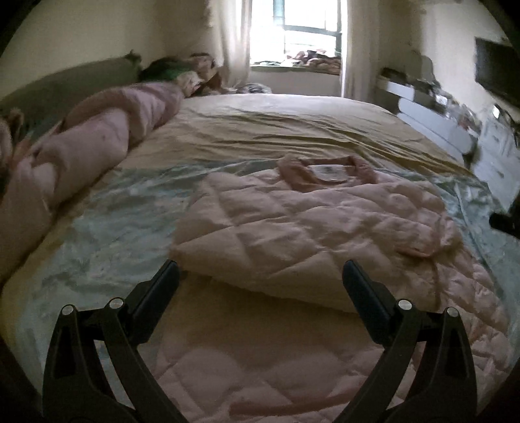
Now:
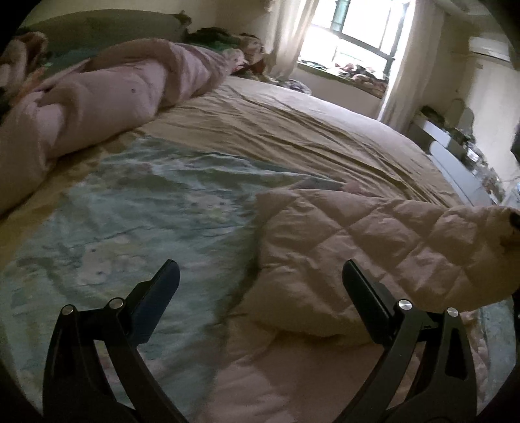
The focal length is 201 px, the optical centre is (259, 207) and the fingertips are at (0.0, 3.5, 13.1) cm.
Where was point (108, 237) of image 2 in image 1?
[105, 245]
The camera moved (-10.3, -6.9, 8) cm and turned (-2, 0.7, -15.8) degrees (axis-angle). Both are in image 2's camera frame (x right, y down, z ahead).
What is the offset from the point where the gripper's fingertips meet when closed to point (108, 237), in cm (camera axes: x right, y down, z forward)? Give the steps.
Match in image 1: (105, 245)
Lens distortion: too large to triangulate
Depth ≈ 24.4 cm
Right of the camera ≈ -23.5 cm
Down from the camera ≈ 4.6 cm
Offset = (right, down, depth) − fingertips = (-23.5, 4.6, 24.4) − (0.0, 3.5, 13.1) = (-23.5, 1.1, 11.3) cm
Would closing now pinch that exact spot? no
